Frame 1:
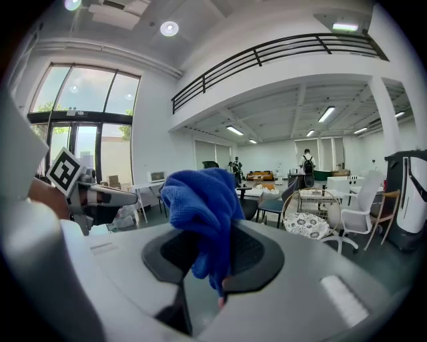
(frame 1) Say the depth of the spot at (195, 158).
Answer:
411 cm
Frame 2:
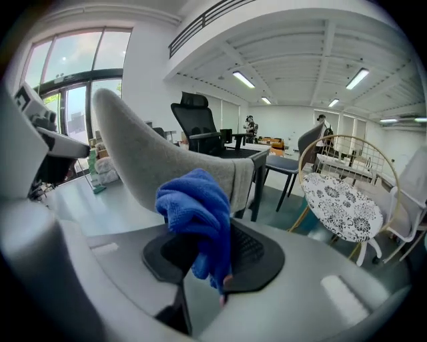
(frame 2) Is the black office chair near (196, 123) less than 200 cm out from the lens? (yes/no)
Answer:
Yes
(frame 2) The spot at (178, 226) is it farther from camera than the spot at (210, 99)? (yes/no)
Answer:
No
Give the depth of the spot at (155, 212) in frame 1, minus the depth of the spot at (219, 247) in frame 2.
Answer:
207 cm
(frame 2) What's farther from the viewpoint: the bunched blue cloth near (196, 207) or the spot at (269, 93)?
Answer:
The spot at (269, 93)
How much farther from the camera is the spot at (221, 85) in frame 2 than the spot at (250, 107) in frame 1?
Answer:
97 cm
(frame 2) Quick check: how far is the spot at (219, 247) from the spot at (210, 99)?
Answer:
476 cm
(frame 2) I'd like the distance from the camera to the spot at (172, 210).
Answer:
7 cm
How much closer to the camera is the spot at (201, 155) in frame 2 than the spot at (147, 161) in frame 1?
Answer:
254 cm
